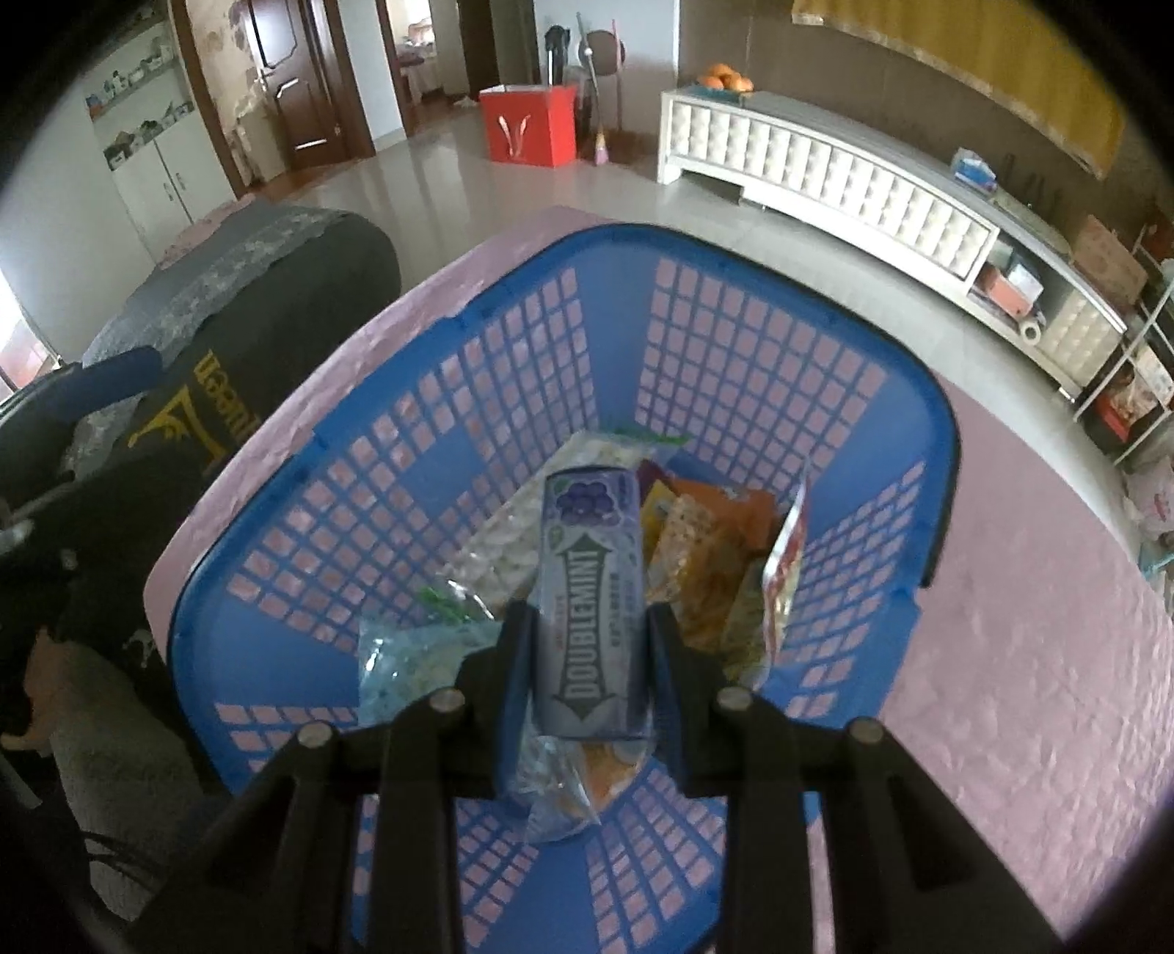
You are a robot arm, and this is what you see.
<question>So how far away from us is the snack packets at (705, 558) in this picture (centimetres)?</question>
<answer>It's roughly 19.7 centimetres from the lens.</answer>
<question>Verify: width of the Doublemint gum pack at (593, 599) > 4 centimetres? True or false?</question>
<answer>False</answer>
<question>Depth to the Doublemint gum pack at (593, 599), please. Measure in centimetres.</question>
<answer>The camera is 11.6 centimetres from the Doublemint gum pack at (593, 599).</answer>
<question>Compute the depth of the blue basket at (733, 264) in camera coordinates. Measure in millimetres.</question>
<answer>Somewhere near 165 millimetres.</answer>
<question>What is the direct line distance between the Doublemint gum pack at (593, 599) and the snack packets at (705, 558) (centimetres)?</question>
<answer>It's about 9.6 centimetres.</answer>
